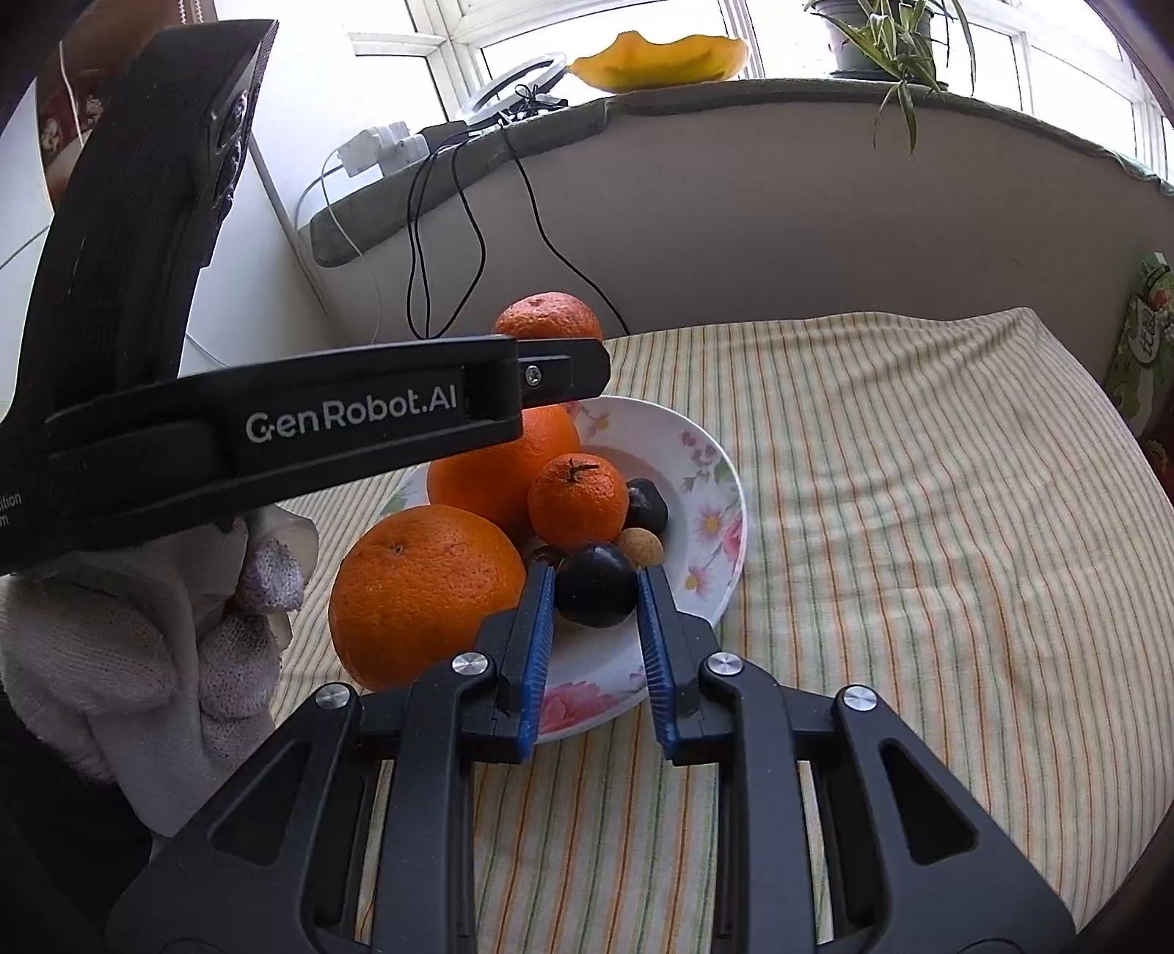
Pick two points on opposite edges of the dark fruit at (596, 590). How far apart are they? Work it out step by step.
Actual size ≈ 2.3 cm
Edge pixels: (596, 543), (596, 627)
Size in the image = 627 − 543 = 84 px
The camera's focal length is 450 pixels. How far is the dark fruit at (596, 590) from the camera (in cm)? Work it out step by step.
Depth = focal length × actual size ÷ size in the image = 450 × 2.3 ÷ 84 = 12.3 cm
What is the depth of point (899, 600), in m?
0.142
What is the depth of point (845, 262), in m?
0.376
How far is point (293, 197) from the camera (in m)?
0.453
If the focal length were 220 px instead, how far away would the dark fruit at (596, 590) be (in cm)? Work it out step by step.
Depth = focal length × actual size ÷ size in the image = 220 × 2.3 ÷ 84 = 6.0 cm
